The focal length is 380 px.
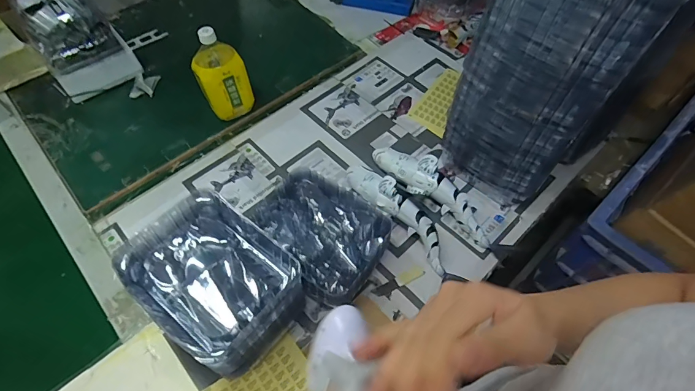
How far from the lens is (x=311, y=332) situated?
617 millimetres

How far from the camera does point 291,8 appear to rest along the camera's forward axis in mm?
1076

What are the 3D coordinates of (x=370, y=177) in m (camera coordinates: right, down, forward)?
(0.043, -0.034, 0.716)

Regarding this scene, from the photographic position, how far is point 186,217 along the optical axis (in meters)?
0.546

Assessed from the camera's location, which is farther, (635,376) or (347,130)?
(347,130)

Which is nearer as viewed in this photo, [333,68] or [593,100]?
[593,100]

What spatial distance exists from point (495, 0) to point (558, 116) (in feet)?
0.604

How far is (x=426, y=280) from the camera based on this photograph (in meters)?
0.668

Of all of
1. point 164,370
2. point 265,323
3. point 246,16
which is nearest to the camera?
point 265,323

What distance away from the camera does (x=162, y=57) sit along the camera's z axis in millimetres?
949

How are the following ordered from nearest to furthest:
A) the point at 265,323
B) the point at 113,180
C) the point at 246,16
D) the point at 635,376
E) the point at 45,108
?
the point at 635,376 < the point at 265,323 < the point at 113,180 < the point at 45,108 < the point at 246,16

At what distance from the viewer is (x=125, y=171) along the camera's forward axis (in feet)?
2.551

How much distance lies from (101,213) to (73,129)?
23.7cm

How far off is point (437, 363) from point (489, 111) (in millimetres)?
497

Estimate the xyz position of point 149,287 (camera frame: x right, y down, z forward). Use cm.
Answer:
(-25.5, 11.9, 48.9)

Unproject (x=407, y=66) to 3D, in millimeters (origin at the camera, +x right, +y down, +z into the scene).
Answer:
(151, -326, 958)

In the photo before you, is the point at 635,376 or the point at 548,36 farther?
the point at 548,36

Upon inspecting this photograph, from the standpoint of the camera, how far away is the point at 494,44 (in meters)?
0.543

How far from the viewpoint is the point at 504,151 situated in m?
0.641

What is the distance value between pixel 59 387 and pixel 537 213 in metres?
0.856

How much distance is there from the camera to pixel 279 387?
56.3 centimetres

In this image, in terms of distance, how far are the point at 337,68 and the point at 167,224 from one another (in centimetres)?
60.5

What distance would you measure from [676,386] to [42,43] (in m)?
1.080
